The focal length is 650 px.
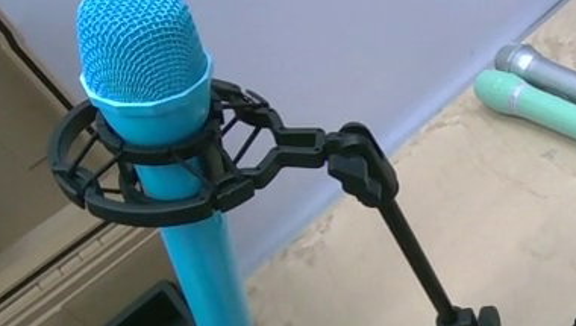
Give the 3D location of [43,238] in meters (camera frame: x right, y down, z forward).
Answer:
(-0.201, 0.066, 0.599)

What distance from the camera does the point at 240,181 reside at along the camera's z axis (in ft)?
0.942

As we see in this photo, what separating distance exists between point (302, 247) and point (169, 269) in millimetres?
186

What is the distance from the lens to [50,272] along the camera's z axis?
23.11 inches

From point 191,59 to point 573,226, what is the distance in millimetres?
437

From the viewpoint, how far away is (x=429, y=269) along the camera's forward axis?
34.8 cm

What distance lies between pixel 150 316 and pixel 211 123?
344 millimetres

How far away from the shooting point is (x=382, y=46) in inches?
30.31

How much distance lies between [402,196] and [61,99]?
0.350m

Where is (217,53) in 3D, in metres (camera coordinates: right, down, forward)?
(-0.063, -0.104, 0.679)

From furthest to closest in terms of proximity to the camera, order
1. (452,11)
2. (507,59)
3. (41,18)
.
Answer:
1. (452,11)
2. (507,59)
3. (41,18)

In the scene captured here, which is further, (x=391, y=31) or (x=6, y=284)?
(x=391, y=31)

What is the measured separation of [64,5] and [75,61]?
0.150 feet

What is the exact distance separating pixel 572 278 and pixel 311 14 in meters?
0.381

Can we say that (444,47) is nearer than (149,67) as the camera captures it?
No

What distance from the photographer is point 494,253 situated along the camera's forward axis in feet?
1.960

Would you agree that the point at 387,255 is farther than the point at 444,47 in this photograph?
No

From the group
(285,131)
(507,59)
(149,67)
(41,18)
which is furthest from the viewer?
(507,59)

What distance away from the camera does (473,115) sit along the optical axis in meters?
0.767

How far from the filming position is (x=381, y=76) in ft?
2.574

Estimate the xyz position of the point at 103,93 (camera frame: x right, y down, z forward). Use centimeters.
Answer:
(-6.7, -2.5, 27.1)

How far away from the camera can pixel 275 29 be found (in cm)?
69.9

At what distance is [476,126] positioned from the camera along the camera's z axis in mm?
749
